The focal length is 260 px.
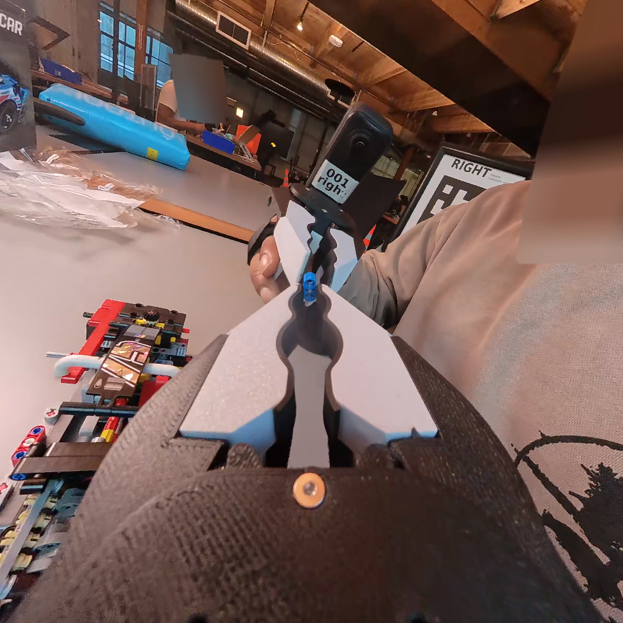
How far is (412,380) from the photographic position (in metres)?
0.08

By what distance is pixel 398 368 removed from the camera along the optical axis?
0.08 m

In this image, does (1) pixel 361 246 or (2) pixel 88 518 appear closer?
(2) pixel 88 518

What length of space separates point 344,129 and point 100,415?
10.66 inches

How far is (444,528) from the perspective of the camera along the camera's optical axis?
0.04 metres

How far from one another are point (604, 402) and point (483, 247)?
187mm

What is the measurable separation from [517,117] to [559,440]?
17.977ft

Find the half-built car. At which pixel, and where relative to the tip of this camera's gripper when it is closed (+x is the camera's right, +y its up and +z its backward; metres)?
[124,367], offset (-0.125, -0.052, -0.022)

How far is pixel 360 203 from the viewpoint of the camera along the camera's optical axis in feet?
4.40

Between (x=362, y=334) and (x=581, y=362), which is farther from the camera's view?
(x=581, y=362)

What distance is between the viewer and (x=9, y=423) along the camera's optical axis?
184mm

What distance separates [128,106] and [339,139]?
10.581 ft

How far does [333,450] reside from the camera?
26.1 centimetres

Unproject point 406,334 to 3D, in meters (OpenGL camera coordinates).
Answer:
(0.127, -0.031, -0.349)

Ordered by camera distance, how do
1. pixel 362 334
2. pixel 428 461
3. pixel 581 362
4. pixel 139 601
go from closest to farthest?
pixel 139 601, pixel 428 461, pixel 362 334, pixel 581 362

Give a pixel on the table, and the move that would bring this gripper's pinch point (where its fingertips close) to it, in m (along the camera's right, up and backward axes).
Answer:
(101,269), offset (-0.296, 0.044, -0.215)

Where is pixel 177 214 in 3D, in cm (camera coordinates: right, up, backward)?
(-31.4, 22.7, -61.5)

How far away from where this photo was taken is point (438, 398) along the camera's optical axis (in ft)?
0.24

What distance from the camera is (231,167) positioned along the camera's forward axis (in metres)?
2.59
